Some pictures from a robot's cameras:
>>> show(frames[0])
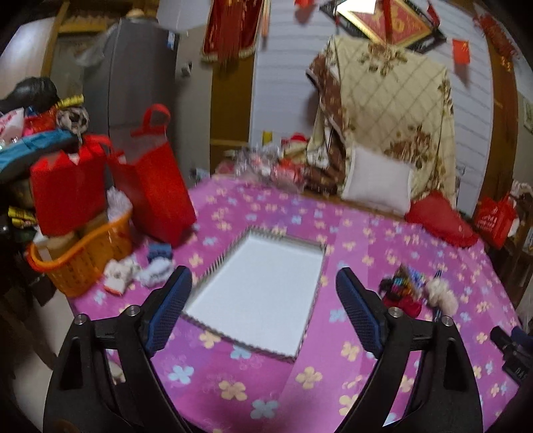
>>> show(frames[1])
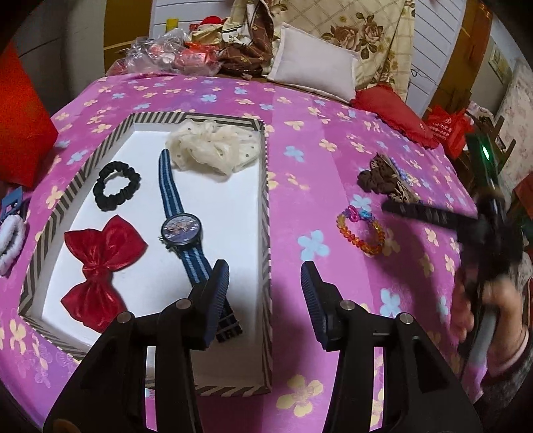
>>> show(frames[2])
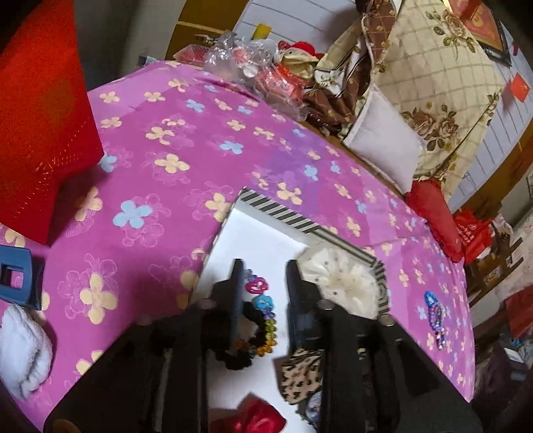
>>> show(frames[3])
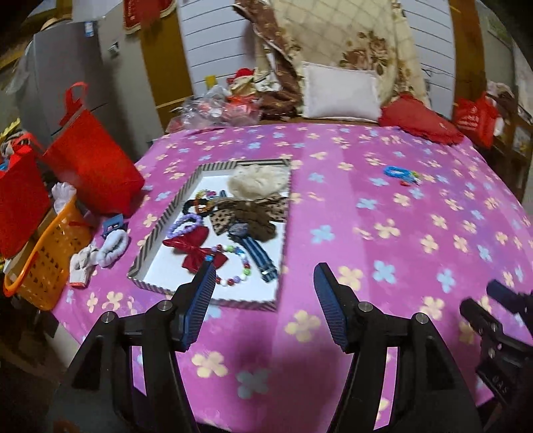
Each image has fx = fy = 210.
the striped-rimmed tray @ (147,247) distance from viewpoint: 30.7 cm
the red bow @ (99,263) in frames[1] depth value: 13.2 cm
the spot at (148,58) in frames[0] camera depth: 84.3 cm
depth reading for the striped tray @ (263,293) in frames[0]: 41.6 cm
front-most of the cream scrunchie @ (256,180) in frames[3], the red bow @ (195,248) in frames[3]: the red bow
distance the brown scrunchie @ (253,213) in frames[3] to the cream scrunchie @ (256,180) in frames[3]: 9.9 cm
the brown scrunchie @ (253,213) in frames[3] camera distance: 32.8 cm
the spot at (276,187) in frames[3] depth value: 39.8 cm
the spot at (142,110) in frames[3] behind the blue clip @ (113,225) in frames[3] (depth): 86.2 cm
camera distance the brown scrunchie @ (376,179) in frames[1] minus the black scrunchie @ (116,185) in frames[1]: 9.1 cm
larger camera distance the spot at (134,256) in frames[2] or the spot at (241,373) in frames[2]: the spot at (134,256) in frames[2]
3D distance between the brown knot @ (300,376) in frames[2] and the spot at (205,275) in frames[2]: 12.9 cm
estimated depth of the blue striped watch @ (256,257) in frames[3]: 27.6 cm
